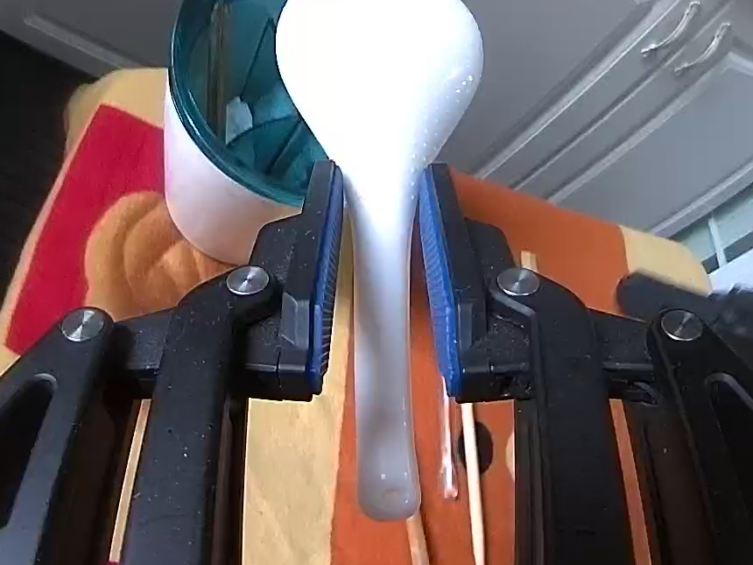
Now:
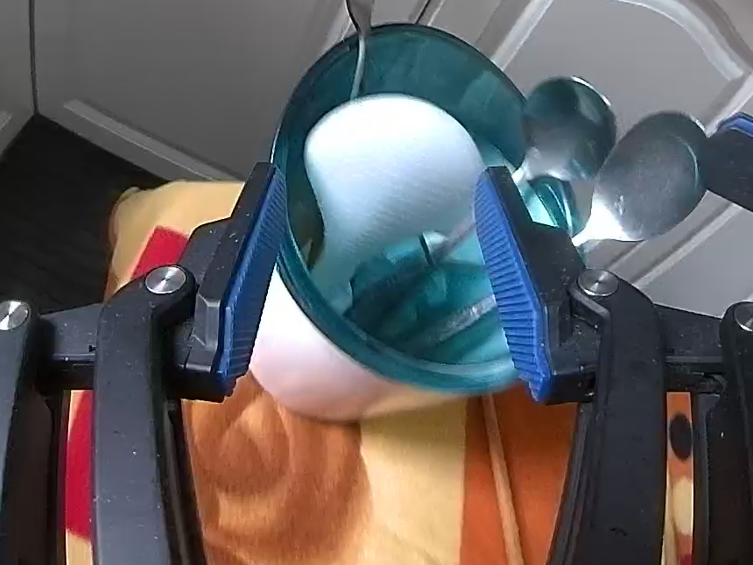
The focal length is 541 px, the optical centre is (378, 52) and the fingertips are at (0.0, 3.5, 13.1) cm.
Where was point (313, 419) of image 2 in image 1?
[224, 263]
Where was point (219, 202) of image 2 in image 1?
[148, 85]
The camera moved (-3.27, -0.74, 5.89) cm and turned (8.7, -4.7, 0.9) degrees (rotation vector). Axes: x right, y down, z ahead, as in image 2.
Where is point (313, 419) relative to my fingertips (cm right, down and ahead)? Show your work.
Same point in image 1: (224, 263)
Lens distortion: too large to triangulate
Depth by eye: about 20.2 cm
Right of the camera: about -2.9 cm
Down from the camera: about 16.6 cm
From the fingertips = (right, down, depth) - fingertips = (-2.9, 16.6, 20.2) - (0.0, 3.5, 13.1) = (-2.9, 13.1, 7.1) cm
Would the fingertips close on that exact spot? no
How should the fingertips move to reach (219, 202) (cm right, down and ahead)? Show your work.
Same point in image 1: (148, 85)
Lens distortion: too large to triangulate
Depth by eye: about 27.3 cm
Right of the camera: about -8.5 cm
Down from the camera: about 8.0 cm
From the fingertips = (right, down, depth) - fingertips = (-8.5, 8.0, 27.3) - (0.0, 3.5, 13.1) = (-8.5, 4.5, 14.2) cm
Would the fingertips close on that exact spot? no
